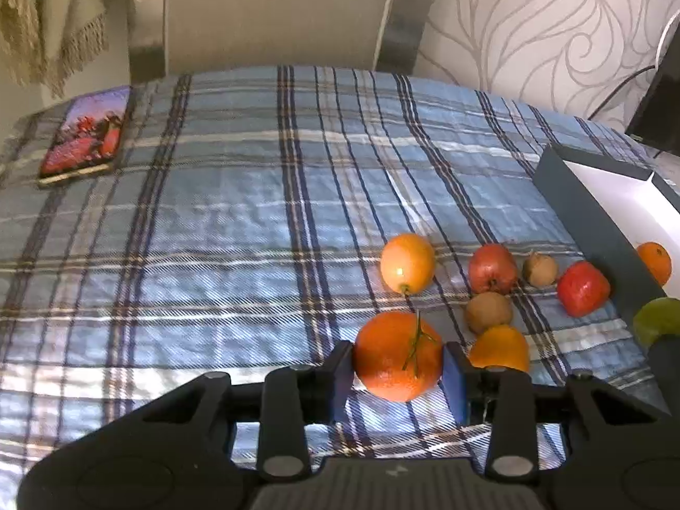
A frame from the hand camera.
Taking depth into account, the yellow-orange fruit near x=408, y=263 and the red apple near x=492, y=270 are 0.050 metres apart.
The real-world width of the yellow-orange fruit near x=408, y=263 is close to 0.031 metres.
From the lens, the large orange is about 0.136 metres away.
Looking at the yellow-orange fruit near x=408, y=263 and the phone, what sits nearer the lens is the yellow-orange fruit.
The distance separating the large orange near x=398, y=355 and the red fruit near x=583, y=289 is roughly 0.143 metres.
